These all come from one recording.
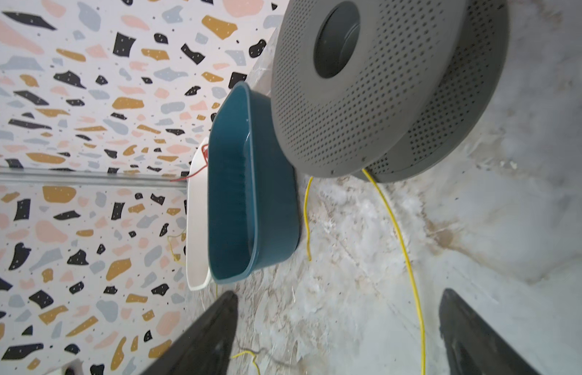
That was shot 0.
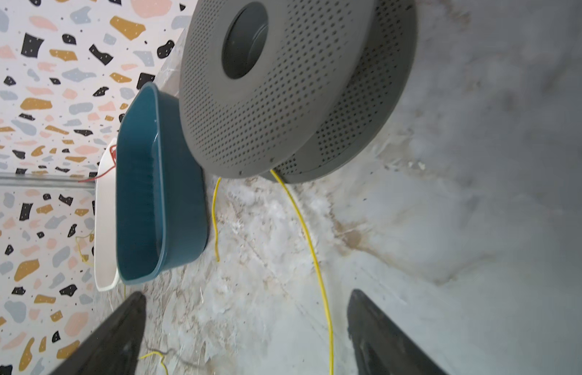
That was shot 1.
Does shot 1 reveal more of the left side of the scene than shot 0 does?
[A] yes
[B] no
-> B
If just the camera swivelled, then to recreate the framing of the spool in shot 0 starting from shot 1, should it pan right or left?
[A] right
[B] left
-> B
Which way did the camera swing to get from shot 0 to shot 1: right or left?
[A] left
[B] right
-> B
